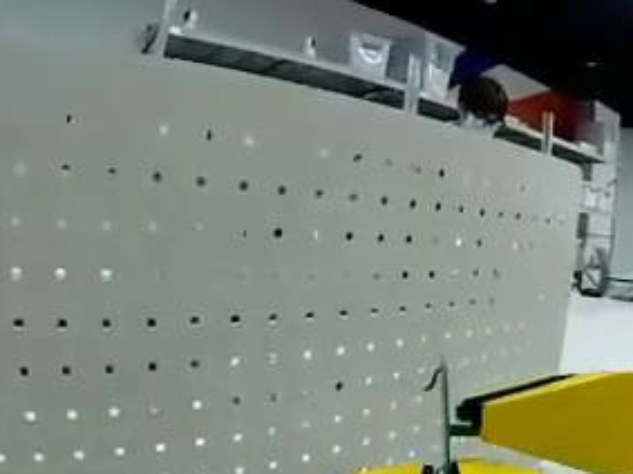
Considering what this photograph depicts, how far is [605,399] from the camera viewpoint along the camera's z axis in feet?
0.30

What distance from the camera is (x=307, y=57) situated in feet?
7.91

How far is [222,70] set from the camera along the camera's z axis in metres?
0.26

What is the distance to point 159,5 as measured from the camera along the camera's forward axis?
2478 millimetres

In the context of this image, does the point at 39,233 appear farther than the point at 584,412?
Yes

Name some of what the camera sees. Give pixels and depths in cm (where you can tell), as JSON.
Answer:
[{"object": "white perforated mounting plate", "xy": [155, 343], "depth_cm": 25.3}, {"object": "green hook assembly", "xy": [452, 430]}]

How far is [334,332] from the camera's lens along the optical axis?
1.023 ft

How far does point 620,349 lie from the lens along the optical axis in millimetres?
988

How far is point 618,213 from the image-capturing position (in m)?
4.48

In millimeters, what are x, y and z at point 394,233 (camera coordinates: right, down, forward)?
(55, -2, 330)

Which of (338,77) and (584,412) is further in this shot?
(338,77)

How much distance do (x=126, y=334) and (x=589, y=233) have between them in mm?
4782

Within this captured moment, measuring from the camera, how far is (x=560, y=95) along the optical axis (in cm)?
436.5

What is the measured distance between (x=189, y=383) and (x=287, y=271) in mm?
91

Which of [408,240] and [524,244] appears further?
[524,244]

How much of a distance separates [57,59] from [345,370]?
0.27 m

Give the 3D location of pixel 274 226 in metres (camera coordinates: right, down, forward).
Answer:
(-0.026, -0.006, 0.283)

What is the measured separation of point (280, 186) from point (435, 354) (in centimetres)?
18.7
